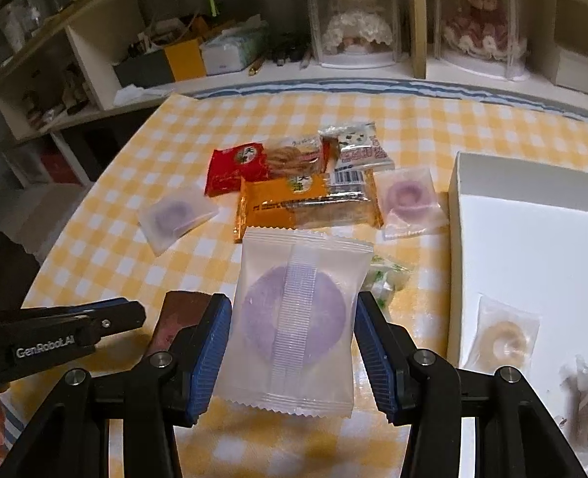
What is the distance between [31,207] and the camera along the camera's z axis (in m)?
0.861

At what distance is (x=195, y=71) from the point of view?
52.0 centimetres

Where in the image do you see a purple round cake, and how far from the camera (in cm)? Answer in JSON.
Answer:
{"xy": [296, 318], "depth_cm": 12.3}

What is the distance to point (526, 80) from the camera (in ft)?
1.131

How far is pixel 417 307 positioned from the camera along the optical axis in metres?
0.205

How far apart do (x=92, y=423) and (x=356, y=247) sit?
0.120 meters

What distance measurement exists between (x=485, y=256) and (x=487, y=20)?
41.6cm

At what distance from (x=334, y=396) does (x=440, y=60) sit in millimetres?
527

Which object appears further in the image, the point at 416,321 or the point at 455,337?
the point at 416,321

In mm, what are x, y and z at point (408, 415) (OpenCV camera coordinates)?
(29, 45, 64)

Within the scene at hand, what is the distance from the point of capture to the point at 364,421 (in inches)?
6.55

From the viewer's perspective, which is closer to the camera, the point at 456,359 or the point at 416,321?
the point at 456,359

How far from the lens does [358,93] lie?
357 millimetres

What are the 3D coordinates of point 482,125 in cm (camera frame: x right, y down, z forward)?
(22.2, -13.0, 28.9)

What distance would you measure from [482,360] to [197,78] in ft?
2.074

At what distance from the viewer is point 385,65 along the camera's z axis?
16.15 inches

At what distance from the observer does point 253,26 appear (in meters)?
0.510

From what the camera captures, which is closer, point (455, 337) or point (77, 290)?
point (455, 337)

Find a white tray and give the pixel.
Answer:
(557,244)
